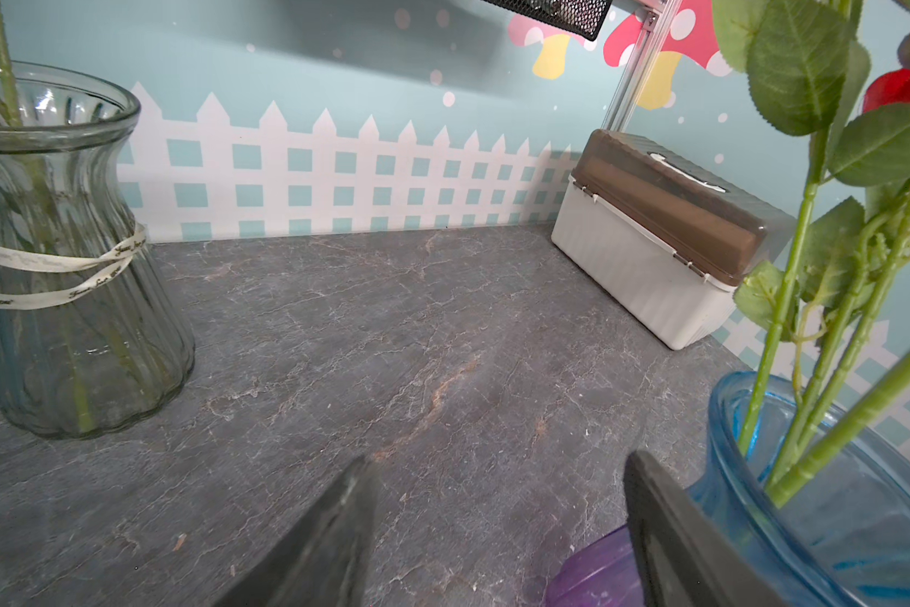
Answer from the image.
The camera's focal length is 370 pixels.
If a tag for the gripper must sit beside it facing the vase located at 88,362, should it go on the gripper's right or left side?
left
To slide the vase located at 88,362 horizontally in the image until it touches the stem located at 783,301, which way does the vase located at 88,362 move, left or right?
right
